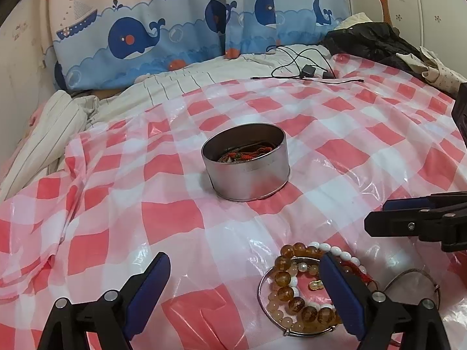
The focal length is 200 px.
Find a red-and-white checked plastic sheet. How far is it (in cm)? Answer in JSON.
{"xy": [134, 194], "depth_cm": 20.9}
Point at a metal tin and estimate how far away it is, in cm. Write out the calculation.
Position in the image: (256, 178)
Edges: (208, 174), (287, 151)
Size in the image = sqrt((287 - 208)^2 + (174 - 151)^2) = 82 px
True size: about 8.8 cm
Distance = focal length * true size / size in the image = 200 * 8.8 / 82 = 21.5 cm
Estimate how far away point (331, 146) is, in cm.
23.9
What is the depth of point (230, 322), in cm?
12.0
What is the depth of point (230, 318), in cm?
12.2
